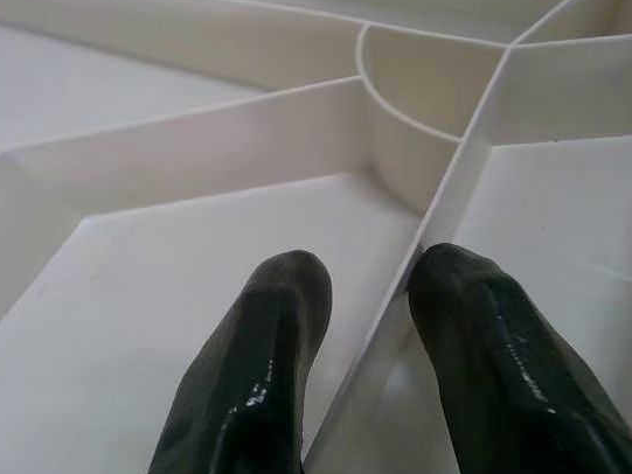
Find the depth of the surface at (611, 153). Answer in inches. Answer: approximately 4.8 in
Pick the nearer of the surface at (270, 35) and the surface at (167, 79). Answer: the surface at (270, 35)
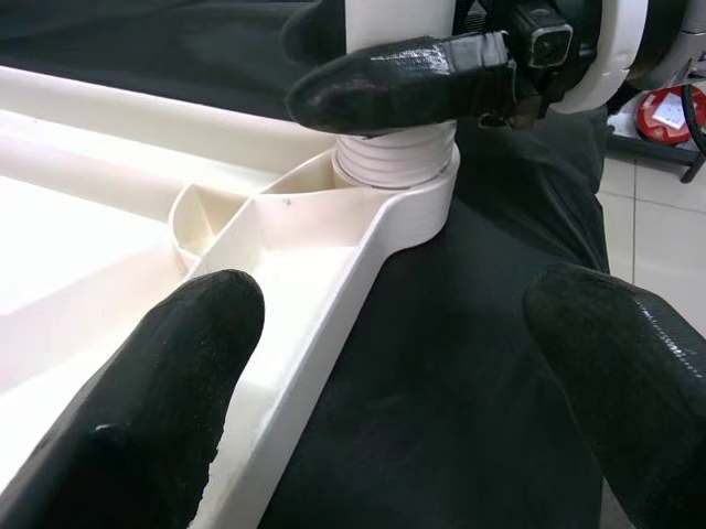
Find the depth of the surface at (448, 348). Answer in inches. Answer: approximately 6.5 in
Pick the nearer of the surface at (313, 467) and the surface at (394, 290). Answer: the surface at (313, 467)
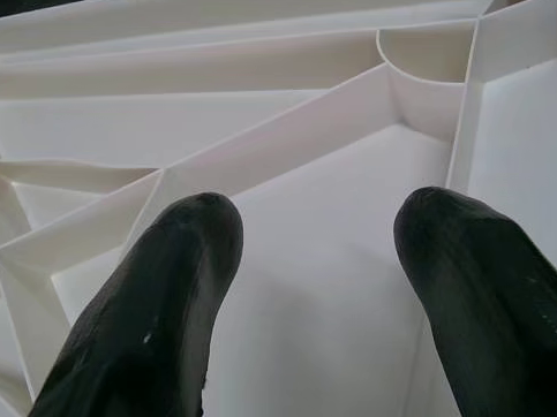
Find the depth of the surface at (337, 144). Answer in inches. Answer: approximately 6.9 in
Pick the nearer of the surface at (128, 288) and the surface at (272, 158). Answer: the surface at (128, 288)
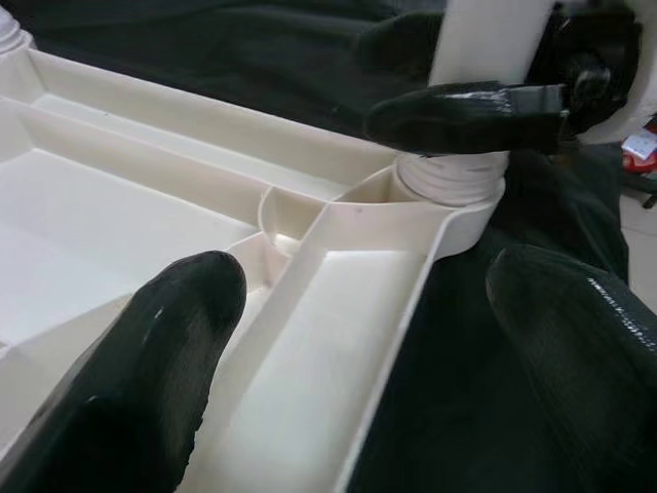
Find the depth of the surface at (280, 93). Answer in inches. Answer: approximately 10.8 in
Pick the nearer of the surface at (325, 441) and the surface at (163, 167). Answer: the surface at (325, 441)
